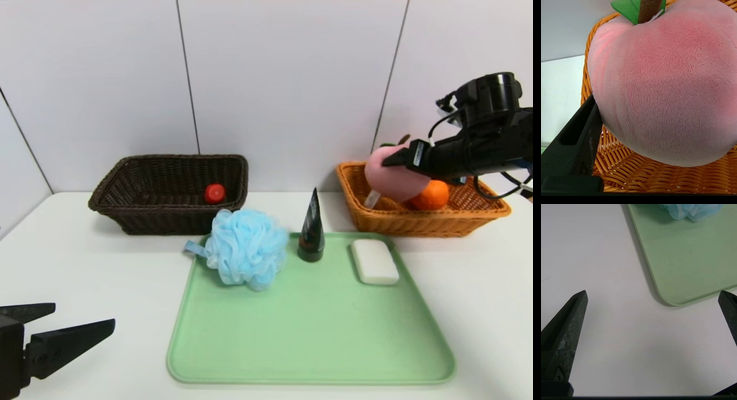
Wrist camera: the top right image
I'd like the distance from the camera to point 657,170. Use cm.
19.3

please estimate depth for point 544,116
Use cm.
37.0

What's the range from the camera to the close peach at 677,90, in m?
0.071

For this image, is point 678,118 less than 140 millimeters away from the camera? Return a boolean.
True

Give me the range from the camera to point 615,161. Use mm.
207

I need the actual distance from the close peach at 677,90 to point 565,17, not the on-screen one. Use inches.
8.6

